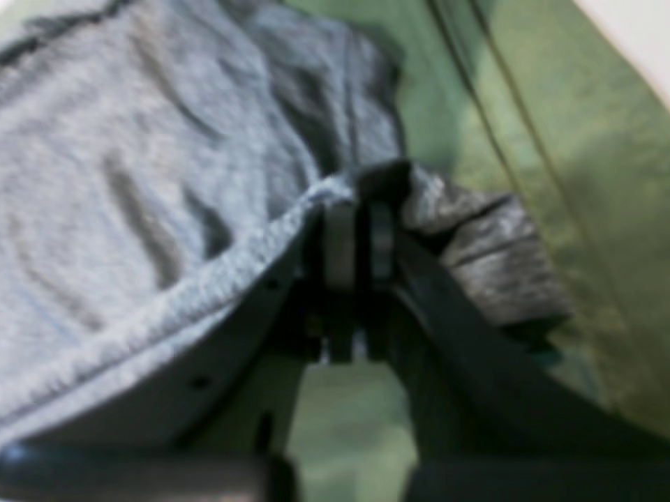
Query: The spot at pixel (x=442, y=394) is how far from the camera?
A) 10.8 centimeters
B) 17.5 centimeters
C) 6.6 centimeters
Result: C
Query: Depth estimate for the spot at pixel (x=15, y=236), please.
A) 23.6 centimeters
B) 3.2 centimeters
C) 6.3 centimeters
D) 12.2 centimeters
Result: A
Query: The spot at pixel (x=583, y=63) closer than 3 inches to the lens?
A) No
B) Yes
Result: A
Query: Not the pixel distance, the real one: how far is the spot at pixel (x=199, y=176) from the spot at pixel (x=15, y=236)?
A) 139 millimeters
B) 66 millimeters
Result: A
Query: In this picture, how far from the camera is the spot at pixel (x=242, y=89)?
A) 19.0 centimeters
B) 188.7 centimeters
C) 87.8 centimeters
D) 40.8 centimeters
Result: A
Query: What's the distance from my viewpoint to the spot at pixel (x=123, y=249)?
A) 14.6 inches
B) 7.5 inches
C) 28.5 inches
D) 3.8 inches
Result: B
